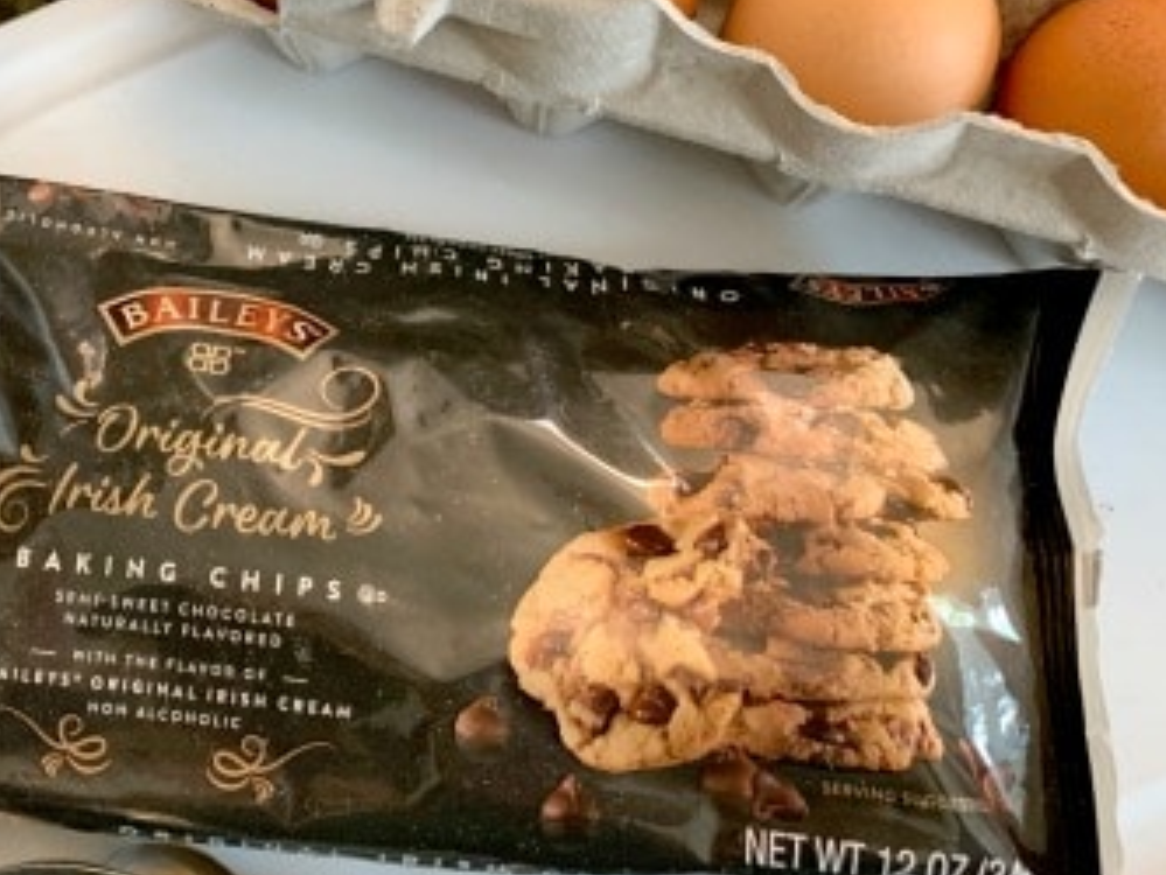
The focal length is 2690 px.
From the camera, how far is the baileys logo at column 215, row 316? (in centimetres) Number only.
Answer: 45.6
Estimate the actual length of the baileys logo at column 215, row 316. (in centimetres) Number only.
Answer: 4.0
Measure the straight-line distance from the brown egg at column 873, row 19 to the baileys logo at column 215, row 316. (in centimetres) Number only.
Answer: 12.0
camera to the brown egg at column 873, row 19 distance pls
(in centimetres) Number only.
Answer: 44.3
